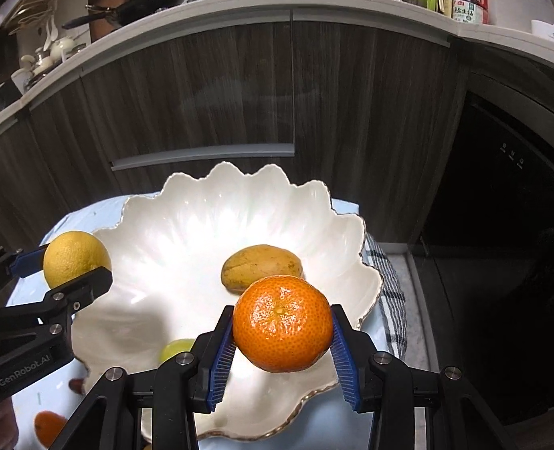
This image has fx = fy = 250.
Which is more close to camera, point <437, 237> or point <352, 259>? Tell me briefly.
The closer one is point <352, 259>.

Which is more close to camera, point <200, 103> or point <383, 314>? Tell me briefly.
The closer one is point <383, 314>.

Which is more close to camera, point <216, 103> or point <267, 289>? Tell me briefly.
The closer one is point <267, 289>.

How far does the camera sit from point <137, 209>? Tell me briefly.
0.263 m, roughly.

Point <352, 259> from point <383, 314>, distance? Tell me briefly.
Best guess: 0.066 m.

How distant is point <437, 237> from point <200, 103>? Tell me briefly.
They're about 0.711 m apart.

